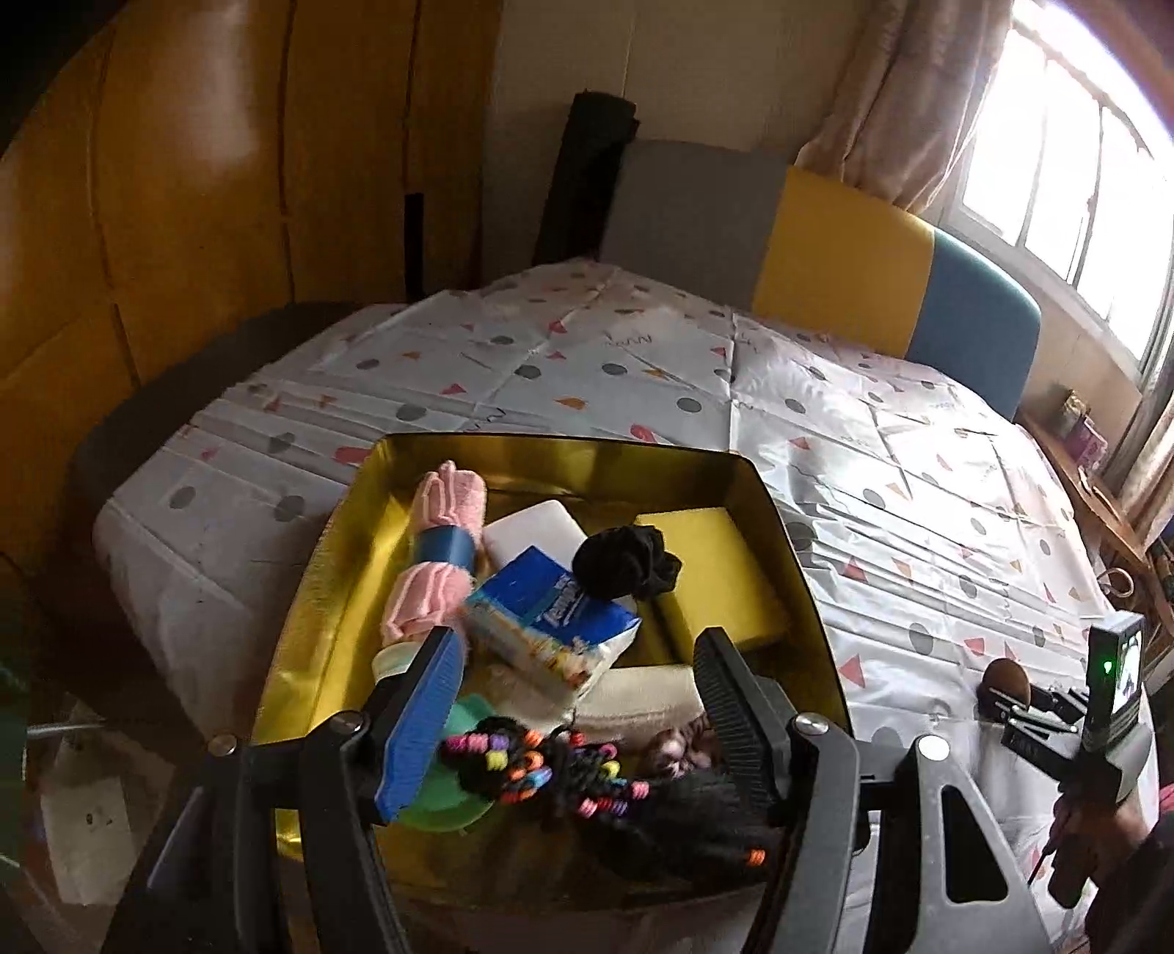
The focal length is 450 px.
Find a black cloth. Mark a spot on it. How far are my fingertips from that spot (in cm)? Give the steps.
Where the fingertips would meet: pixel (576, 630), depth ≈ 13.1 cm
Black cloth: pixel (621, 561), depth ≈ 22.0 cm
Forward = object depth - fingertip depth = 22.0 - 13.1 = 8.9 cm
Right of the fingertips ≈ 2.2 cm
Down from the fingertips ≈ -1.1 cm
Straight-line distance = √(forward² + right² + down²) = √(8.9² + 2.2² + (-1.1)²) = 9.2 cm
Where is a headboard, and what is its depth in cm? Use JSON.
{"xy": [756, 233], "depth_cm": 79.3}
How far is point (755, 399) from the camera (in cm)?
51.1
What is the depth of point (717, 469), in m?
0.325
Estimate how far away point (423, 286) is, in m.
1.102
